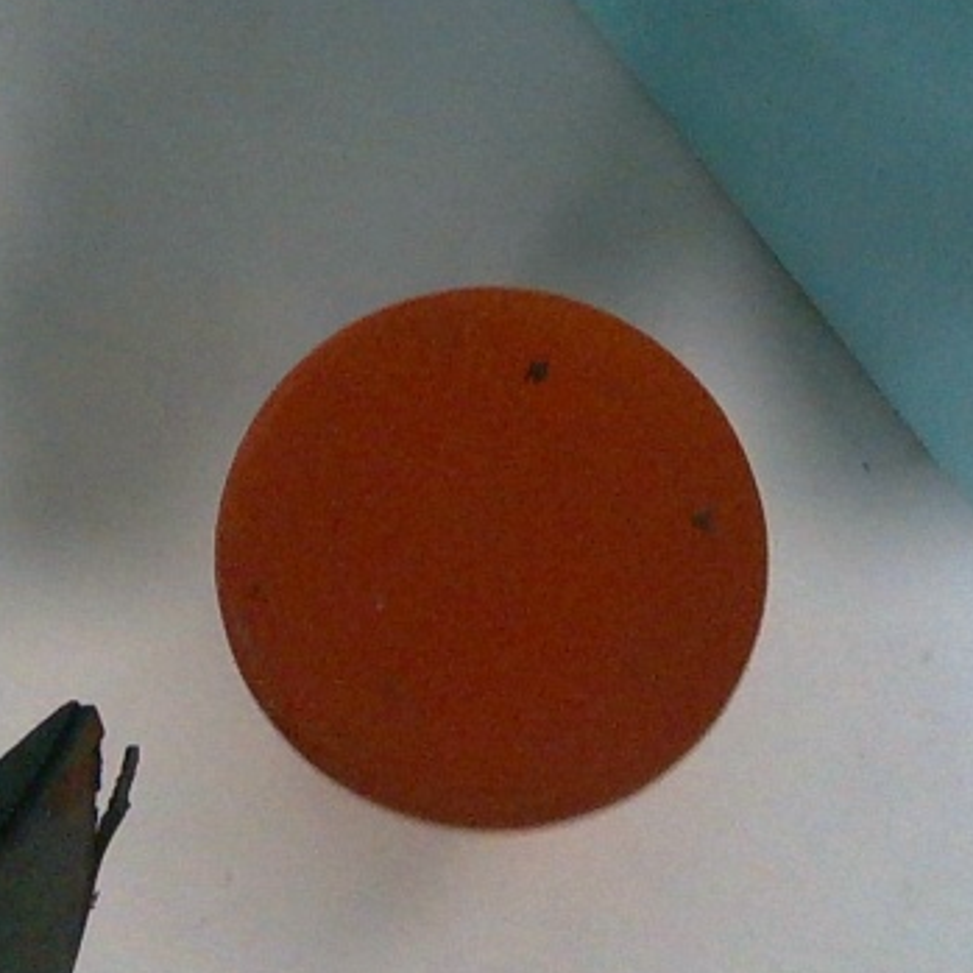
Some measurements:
Would the orange cylinder go between two walls 3.2 inches apart? Yes.
